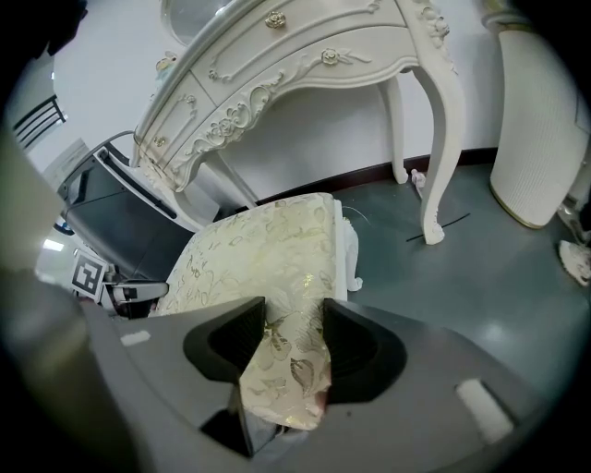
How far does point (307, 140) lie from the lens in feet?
2.08

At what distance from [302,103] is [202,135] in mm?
479

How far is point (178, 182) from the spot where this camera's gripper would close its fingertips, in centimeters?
50.3

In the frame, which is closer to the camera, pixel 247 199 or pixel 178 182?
pixel 178 182

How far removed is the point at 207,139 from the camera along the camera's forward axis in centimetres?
28.1

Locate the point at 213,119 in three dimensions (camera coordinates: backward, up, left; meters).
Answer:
(-0.244, 0.256, 0.188)

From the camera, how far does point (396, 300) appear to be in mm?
374

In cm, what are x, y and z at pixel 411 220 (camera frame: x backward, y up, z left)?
(-49.6, 4.5, -49.5)

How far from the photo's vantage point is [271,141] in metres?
0.66

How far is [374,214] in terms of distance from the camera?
605 millimetres

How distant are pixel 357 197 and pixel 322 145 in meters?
0.33

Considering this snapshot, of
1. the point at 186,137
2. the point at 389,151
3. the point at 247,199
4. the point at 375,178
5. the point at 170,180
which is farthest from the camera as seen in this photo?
the point at 247,199

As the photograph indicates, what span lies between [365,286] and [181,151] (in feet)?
2.41

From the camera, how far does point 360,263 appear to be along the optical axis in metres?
0.51

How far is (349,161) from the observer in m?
0.68

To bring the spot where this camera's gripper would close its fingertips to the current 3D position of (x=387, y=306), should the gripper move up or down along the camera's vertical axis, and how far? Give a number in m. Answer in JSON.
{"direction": "down", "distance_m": 0.195}

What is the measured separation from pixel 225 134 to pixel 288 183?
610 mm

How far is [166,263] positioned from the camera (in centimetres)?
54.6

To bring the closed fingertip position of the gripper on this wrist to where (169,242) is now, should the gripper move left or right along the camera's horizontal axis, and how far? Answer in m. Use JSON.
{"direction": "left", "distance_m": 0.637}

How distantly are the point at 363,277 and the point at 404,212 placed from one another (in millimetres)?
352

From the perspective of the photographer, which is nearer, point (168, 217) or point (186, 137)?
point (186, 137)

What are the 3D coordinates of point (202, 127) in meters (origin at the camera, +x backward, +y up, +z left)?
(-0.259, 0.253, 0.227)

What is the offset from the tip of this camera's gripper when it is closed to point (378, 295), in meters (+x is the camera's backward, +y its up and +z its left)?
(-0.309, -0.168, -0.291)

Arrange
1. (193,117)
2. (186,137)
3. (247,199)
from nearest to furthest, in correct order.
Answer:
(193,117)
(186,137)
(247,199)

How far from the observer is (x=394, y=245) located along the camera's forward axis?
482 millimetres

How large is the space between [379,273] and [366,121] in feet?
2.16

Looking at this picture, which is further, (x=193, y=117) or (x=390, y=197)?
(x=390, y=197)
